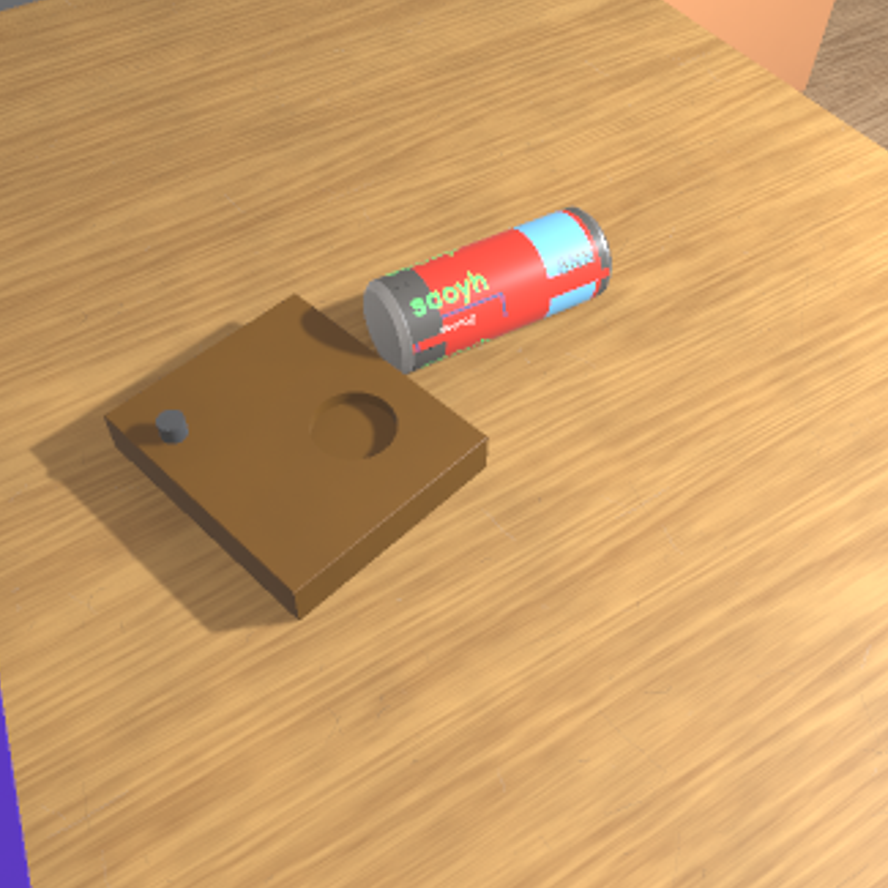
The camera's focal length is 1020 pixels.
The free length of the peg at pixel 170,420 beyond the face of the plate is 0.010 metres.
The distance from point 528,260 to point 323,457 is 0.157 metres.
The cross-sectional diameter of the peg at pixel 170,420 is 0.014 metres.
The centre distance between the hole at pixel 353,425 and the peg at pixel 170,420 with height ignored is 0.089 metres.
